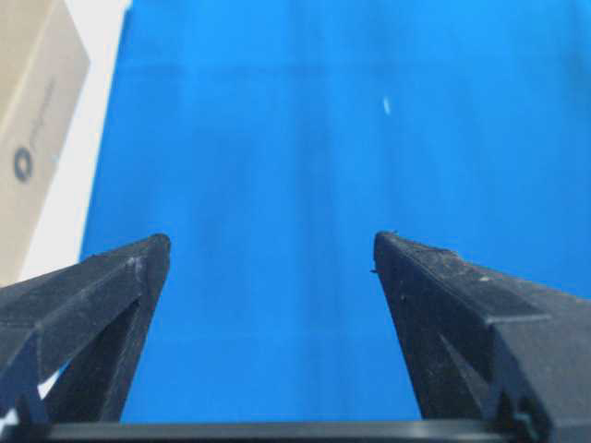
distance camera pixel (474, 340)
9.4 centimetres
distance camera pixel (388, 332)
41.9 centimetres
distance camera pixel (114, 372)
12.6 centimetres
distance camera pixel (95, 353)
12.8 centimetres
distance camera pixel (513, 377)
8.0 centimetres
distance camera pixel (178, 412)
41.0 centimetres
